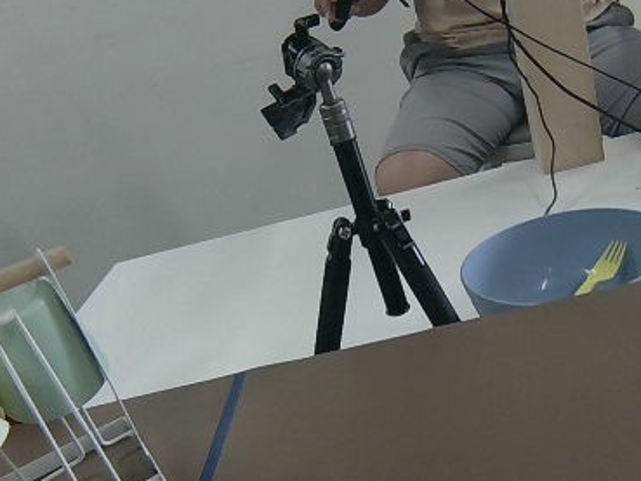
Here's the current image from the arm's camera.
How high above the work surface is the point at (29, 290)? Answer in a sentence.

Its height is 15.7 centimeters.

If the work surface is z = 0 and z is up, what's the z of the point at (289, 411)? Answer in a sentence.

Its height is 0.0 centimeters.

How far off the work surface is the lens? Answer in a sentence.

It's 31.2 centimeters up.

